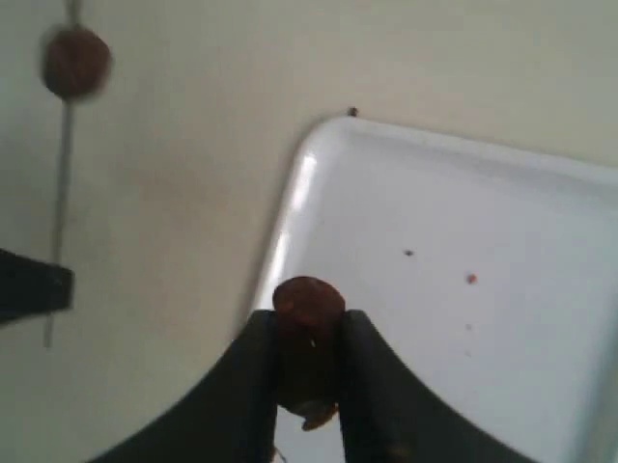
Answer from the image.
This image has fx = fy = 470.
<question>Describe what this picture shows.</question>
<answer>A dark gripper holds a small reddish-brown lump by the edge of a shallow tray with a few crumbs in it, and a thin stick with a brown lump on it is at the left.</answer>
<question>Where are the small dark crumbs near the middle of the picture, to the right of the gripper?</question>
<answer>They are in the tray.</answer>
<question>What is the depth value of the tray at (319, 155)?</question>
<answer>0.286 metres</answer>
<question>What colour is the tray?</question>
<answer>The tray is white.</answer>
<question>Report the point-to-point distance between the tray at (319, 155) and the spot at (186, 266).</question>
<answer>0.139 metres</answer>
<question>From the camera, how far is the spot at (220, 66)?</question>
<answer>0.359 metres</answer>
